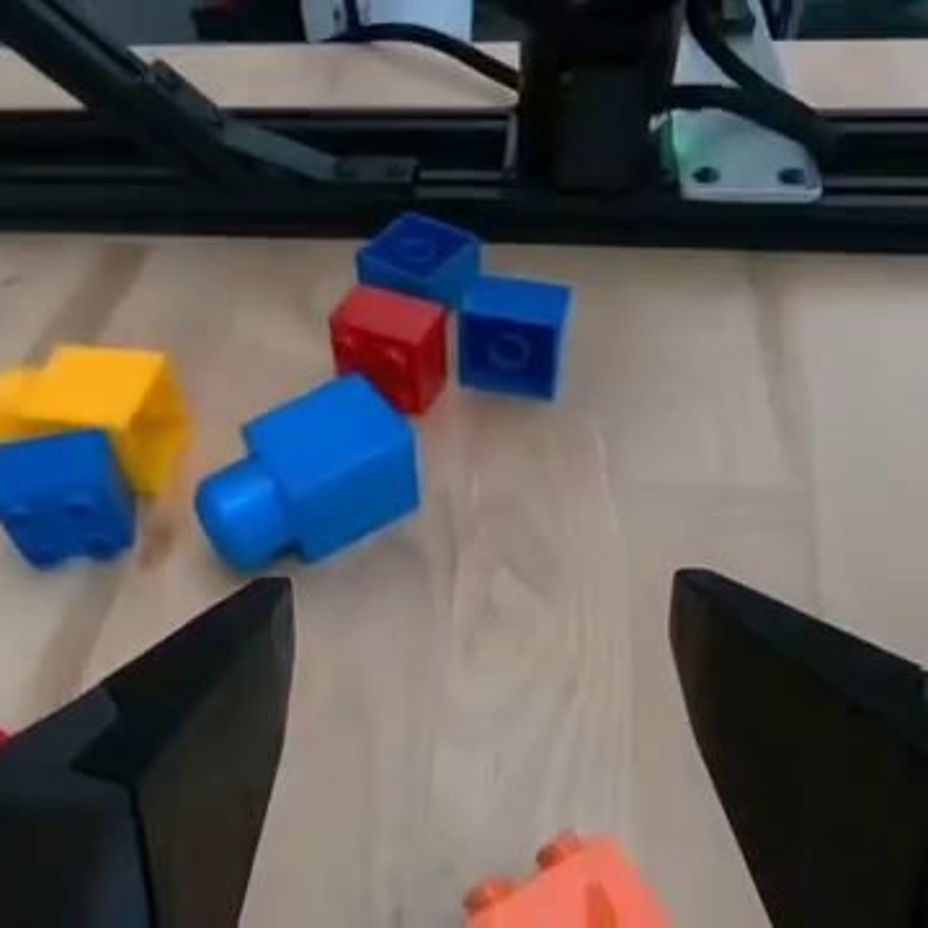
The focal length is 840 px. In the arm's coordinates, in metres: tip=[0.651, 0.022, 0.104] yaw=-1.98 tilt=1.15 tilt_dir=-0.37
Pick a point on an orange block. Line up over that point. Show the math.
Orange block: at (581, 885)
Going straight down, the gripper lands at: (484, 877)
Gap right in the image ~ 0.016 m
Gap up in the image ~ -0.013 m
Image right, in the arm's axes = (cos(yaw), sin(yaw)) = (cos(-1.98), sin(-1.98)) = (-0.398, -0.917)
Image up, in the arm's axes = (-sin(yaw), cos(yaw)) = (0.917, -0.398)
Move = gap right * image right + gap up * image up = 0.016 * (-0.398, -0.917) + (-0.013) * (0.917, -0.398) = (-0.018, -0.009) m
Goal = tip + move = (0.651, 0.022) + (-0.018, -0.009) = (0.633, 0.013) m
Distance to move = sqrt((-0.018)**2 + (-0.009)**2) = 0.02012 m
Lined up already (within 0.02 m)? 0.02012 >= 0.02, so no
